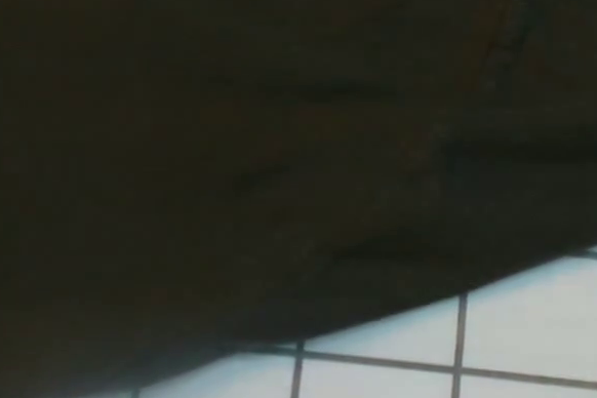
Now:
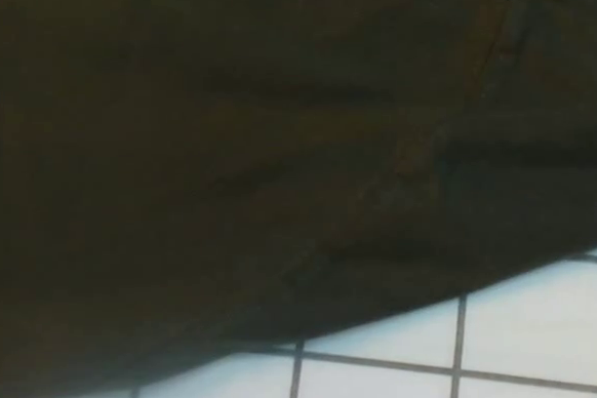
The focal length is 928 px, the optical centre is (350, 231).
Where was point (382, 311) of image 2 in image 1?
[383, 310]
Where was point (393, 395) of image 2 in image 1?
[395, 394]
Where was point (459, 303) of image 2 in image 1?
[459, 301]
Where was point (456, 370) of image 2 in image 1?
[458, 368]
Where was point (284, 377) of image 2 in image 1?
[285, 377]
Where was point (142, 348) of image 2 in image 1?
[143, 349]
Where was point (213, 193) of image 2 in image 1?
[213, 193]
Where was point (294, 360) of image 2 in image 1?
[295, 360]
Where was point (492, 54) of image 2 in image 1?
[492, 51]
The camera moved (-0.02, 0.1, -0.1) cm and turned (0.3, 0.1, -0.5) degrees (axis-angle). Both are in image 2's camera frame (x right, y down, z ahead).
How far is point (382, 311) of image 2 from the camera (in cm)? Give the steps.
In image 1: (383, 310)
Lens distortion: small
Without the rotation = (383, 310) rotated by (-0.3, -0.1, 0.5) degrees = (381, 315)
Parallax in y = 315 - 311 = 4 px, too small to triangulate
Depth: about 28.7 cm
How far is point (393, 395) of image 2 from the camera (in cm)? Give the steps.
In image 1: (395, 394)
Lens distortion: small
Without the rotation = (395, 394) rotated by (-0.3, -0.1, 0.5) degrees = (392, 399)
Parallax in y = 399 - 395 = 4 px, too small to triangulate
Depth: about 28.8 cm
